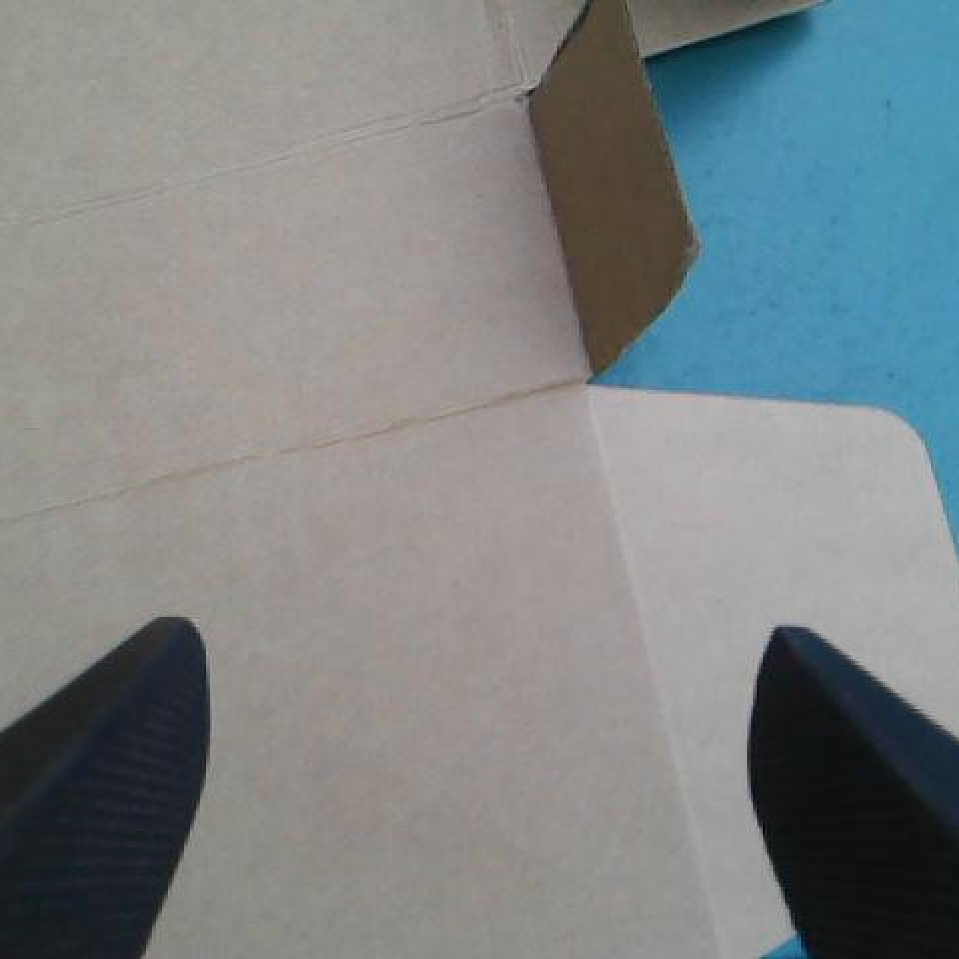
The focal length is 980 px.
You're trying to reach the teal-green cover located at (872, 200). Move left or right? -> My answer: right.
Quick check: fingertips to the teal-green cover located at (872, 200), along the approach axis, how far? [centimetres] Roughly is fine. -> Still 22 centimetres.
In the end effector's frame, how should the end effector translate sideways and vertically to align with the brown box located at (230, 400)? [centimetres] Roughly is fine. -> To center the brown box located at (230, 400) on the tool axis, the gripper moves 8 centimetres left and 3 centimetres down.
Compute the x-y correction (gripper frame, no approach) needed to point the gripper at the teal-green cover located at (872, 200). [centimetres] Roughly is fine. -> Aligning the claw with the teal-green cover located at (872, 200) in gripper coordinates takes 13 centimetres right and 3 centimetres up.
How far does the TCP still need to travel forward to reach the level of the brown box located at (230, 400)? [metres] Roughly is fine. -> 0.21 metres along the approach axis.
